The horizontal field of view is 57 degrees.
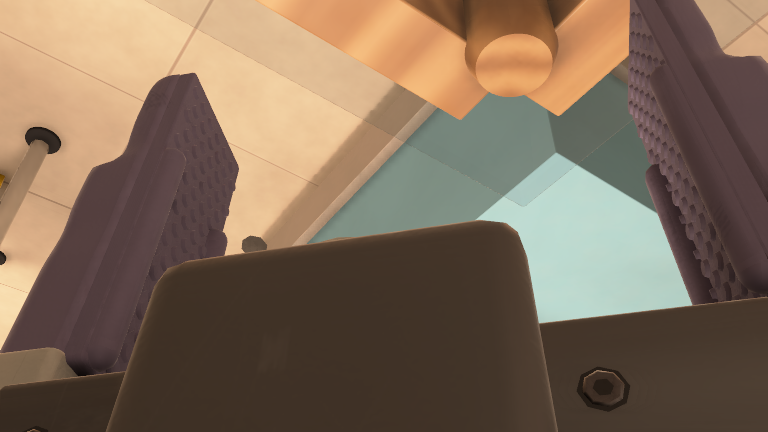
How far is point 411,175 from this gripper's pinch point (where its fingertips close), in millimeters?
989

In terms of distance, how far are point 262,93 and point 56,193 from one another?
0.579m

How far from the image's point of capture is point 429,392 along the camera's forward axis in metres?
0.046

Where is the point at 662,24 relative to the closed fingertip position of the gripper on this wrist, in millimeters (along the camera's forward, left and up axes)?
(-28, -44, 6)

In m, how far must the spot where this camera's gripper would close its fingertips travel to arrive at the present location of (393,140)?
1.071

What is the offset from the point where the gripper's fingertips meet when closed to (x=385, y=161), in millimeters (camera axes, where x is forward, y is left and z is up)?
(1103, 4, 69)

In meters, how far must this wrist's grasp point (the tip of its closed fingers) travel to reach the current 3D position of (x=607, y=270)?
0.900

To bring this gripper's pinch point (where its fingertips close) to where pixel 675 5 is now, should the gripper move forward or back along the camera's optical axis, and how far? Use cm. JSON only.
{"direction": "back", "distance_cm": 2.6}

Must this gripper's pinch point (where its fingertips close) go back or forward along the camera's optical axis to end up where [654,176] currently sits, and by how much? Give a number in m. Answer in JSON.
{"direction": "back", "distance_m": 0.023}

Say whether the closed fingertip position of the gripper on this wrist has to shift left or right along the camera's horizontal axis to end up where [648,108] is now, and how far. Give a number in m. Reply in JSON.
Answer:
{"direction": "right", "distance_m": 0.045}

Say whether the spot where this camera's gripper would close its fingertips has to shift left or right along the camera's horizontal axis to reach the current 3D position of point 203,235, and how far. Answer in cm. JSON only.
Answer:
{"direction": "left", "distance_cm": 4.3}

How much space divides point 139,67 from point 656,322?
4.560 ft

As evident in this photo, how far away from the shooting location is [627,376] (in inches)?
2.67

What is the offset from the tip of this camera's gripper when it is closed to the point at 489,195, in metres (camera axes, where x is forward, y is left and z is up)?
(0.764, -0.130, -0.001)

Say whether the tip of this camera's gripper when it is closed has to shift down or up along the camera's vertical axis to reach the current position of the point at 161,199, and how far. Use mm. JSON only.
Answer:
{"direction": "down", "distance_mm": 25}

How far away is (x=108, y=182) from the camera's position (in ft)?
0.419

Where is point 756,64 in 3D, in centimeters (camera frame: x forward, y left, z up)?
(11.3, -5.9, 2.4)

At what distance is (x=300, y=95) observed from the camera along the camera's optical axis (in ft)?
4.527

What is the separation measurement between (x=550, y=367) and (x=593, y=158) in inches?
33.71

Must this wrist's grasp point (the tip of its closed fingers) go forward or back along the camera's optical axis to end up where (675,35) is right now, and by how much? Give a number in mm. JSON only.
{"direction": "back", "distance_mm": 32}
